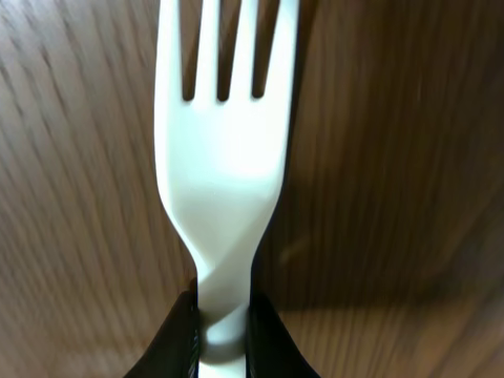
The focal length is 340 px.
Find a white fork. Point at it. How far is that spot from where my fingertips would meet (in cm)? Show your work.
Where the fingertips would meet: pixel (214, 310), depth ≈ 9.5 cm
White fork: pixel (221, 140), depth ≈ 6.7 cm
Forward = object depth − fingertip depth = 6.7 − 9.5 = -2.8 cm
Right of the fingertips ≈ 0.2 cm
Down from the fingertips ≈ -4.3 cm
Straight-line distance = √(forward² + right² + down²) = √((-2.8)² + 0.2² + (-4.3)²) = 5.1 cm
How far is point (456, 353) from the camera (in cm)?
11.6
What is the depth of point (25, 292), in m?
0.097
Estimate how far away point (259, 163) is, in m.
0.069
